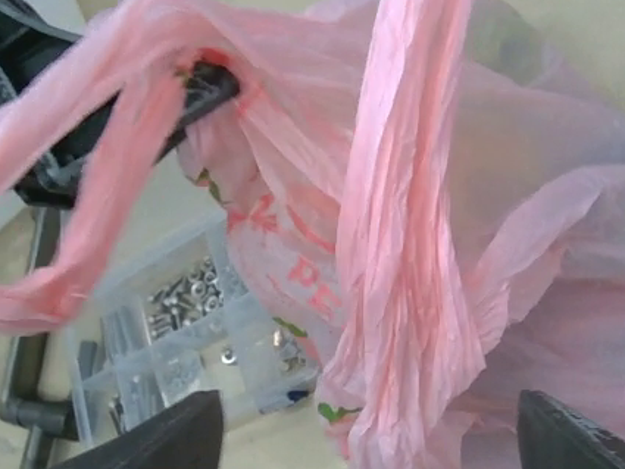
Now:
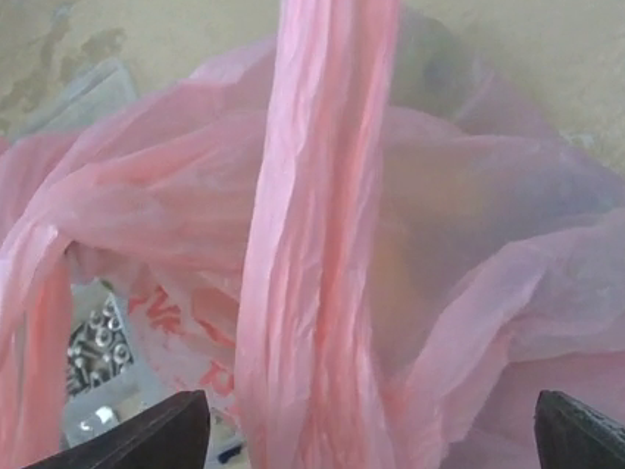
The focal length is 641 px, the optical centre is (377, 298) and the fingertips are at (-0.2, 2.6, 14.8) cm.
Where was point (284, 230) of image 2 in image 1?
[392, 106]
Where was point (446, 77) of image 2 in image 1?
[520, 55]
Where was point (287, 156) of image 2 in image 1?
[396, 49]
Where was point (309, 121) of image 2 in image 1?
[416, 22]
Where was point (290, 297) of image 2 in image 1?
[391, 166]
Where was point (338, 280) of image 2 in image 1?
[425, 162]
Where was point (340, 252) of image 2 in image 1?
[427, 140]
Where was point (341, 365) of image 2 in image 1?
[426, 230]
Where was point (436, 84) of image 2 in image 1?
[511, 59]
